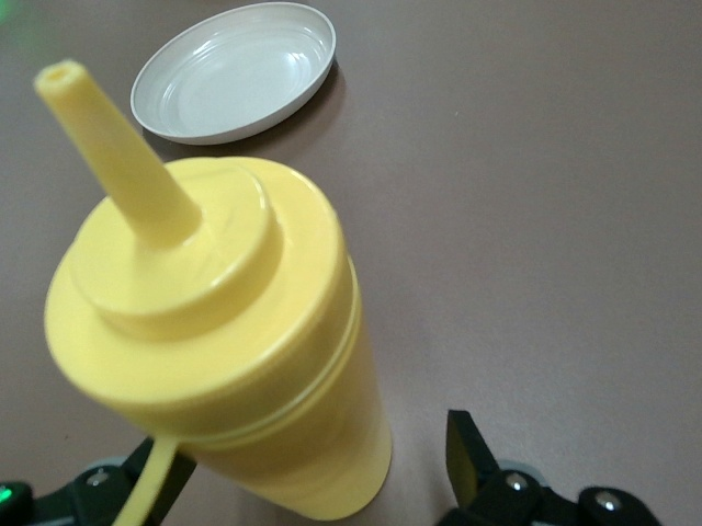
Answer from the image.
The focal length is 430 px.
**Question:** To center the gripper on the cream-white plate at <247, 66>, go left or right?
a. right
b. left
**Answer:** b.

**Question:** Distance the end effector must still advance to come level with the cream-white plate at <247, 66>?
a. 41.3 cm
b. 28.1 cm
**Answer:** b.

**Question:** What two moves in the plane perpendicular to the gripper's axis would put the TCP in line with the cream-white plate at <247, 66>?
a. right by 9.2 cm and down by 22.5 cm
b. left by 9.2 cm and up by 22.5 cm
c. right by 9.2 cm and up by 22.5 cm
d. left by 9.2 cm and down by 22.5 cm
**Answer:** b.

